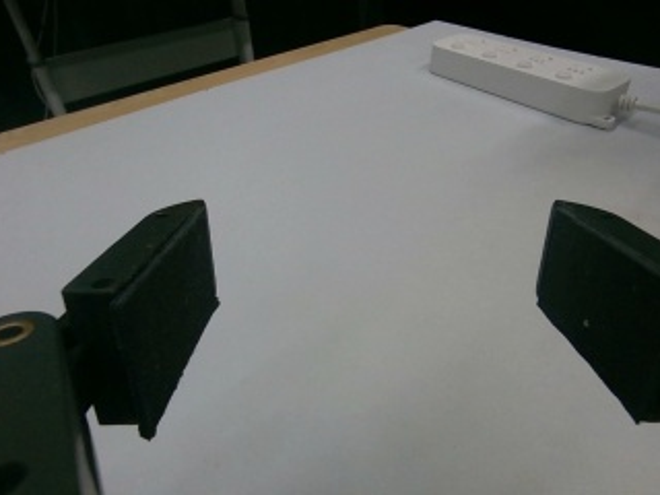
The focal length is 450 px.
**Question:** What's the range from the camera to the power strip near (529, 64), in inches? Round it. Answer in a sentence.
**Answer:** It's 17 inches away.

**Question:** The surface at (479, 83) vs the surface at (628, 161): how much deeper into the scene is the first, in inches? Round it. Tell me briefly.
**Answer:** About 5 inches.

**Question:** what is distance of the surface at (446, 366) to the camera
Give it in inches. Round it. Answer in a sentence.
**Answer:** It's 8 inches away.

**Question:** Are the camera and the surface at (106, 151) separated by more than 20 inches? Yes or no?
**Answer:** No.

